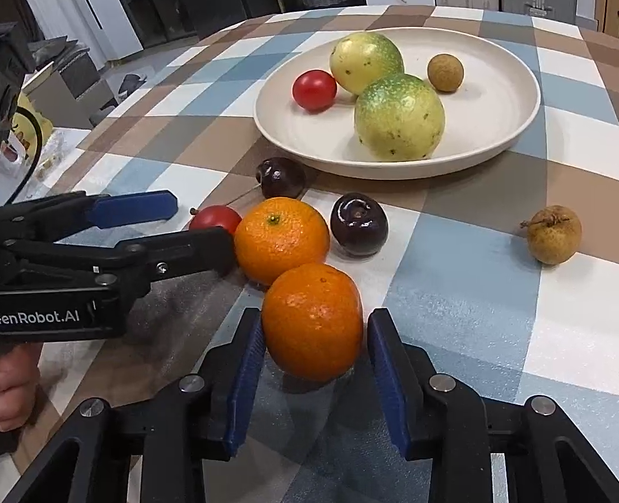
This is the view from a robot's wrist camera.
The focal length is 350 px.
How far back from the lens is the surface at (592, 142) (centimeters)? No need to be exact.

Roughly 16cm.

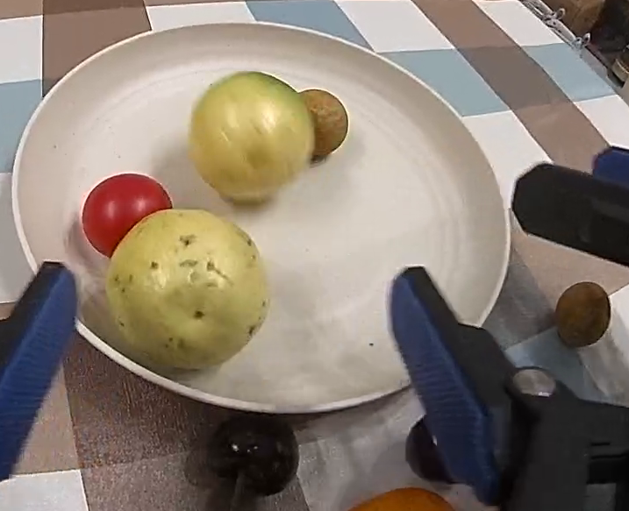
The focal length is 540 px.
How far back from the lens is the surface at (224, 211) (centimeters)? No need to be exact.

Roughly 22cm.

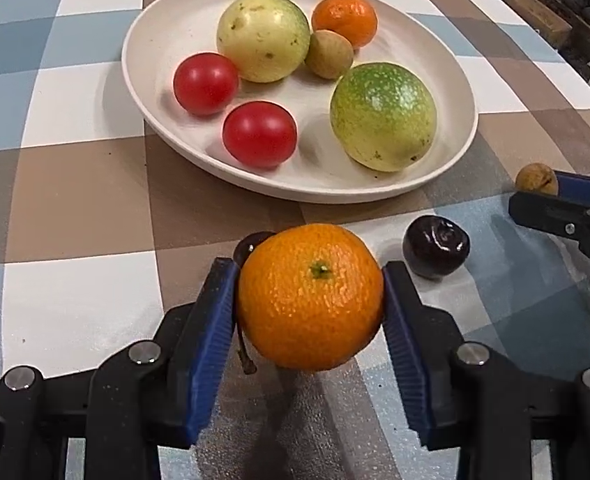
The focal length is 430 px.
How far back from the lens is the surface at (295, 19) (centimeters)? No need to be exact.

Roughly 19cm.

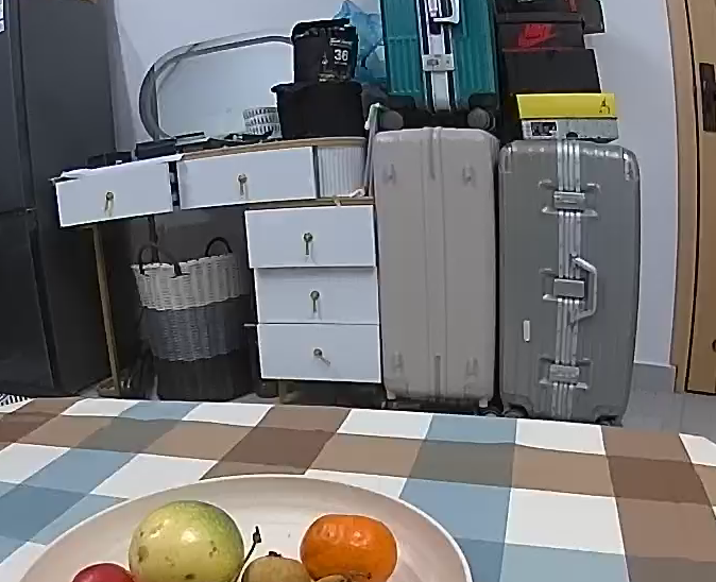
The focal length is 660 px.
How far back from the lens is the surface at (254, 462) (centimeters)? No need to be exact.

Roughly 42cm.

